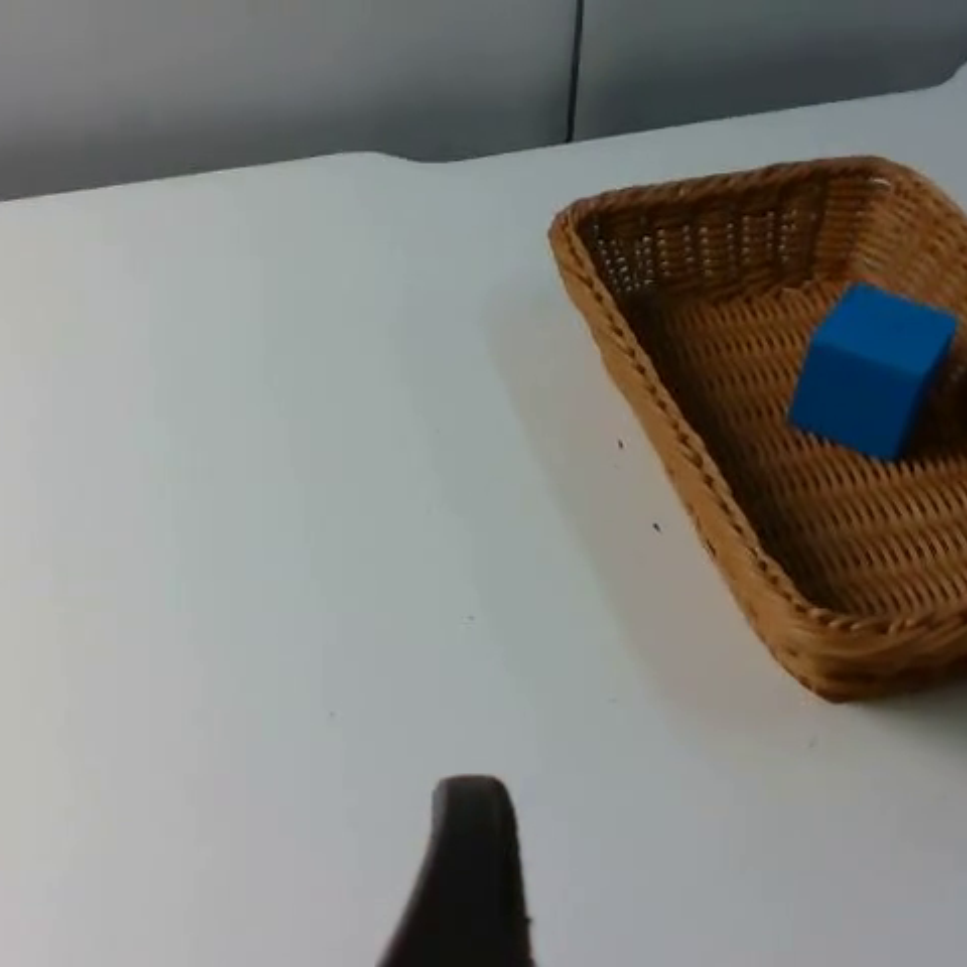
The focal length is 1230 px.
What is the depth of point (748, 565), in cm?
45.7
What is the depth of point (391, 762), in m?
0.474
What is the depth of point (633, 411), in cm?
56.0
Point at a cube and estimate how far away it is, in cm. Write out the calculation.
Position in the image: (871, 369)
Edges: (841, 443), (898, 297)
Size in the image = √((898 - 841)² + (443 - 297)²) = 157 px
Actual size ≈ 6.9 cm
Distance = focal length · actual size / size in the image = 1230 · 6.9 / 157 = 54.1 cm
